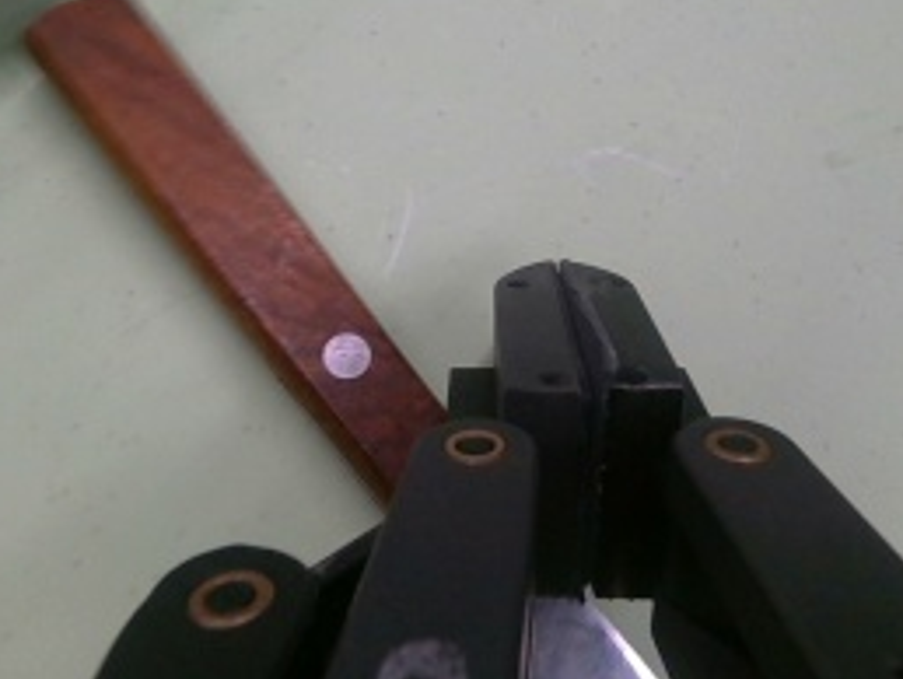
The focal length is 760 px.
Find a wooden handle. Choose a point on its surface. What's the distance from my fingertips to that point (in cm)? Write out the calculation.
Where the fingertips would meet: pixel (547, 332), depth ≈ 11.2 cm
Wooden handle: pixel (120, 78), depth ≈ 10.6 cm
Ahead = object depth - fingertip depth = 10.6 - 11.2 = -0.6 cm
Right of the fingertips ≈ -6.0 cm
Down from the fingertips ≈ -3.6 cm
Straight-line distance = sqrt(ahead^2 + right^2 + down^2) = sqrt((-0.6)^2 + (-6.0)^2 + (-3.6)^2) = 7.0 cm
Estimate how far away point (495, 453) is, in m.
0.070
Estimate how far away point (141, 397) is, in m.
0.098
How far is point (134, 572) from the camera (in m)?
0.091
